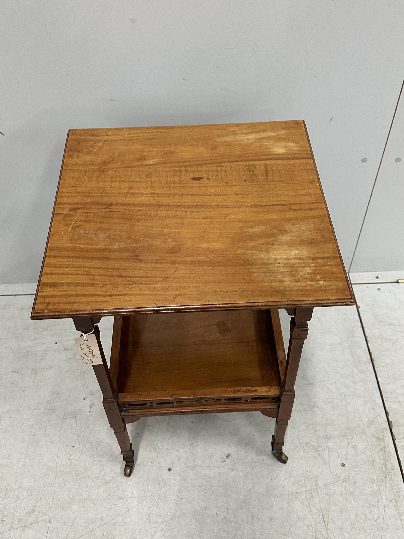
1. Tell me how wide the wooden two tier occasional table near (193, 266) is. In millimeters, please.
About 556 millimeters.
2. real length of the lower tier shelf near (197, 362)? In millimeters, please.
Approximately 376 millimeters.
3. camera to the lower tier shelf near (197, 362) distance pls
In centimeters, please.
The lower tier shelf near (197, 362) sits about 148.9 centimeters away.
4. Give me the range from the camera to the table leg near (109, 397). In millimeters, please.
Its depth is about 1393 millimeters.
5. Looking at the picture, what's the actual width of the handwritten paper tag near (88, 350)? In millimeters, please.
Just about 39 millimeters.
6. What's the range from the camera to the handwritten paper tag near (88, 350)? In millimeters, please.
I'd say 1258 millimeters.
